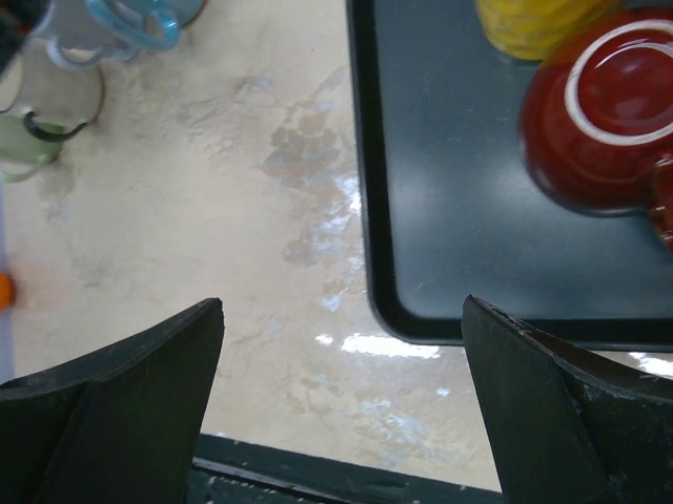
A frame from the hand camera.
**Question:** Is the blue mug located at 118,23 positioned less than 80 centimeters from the arm's fingertips?
**Answer:** Yes

**Question:** Ignoring left-right and up-down, how far ahead of the fingers along the gripper's axis is the red mug located at 596,109, in cm? Number only.
**Answer:** 9.6

**Question:** Looking at the image, is the red mug located at 596,109 situated on the gripper's left or right?
**Answer:** right

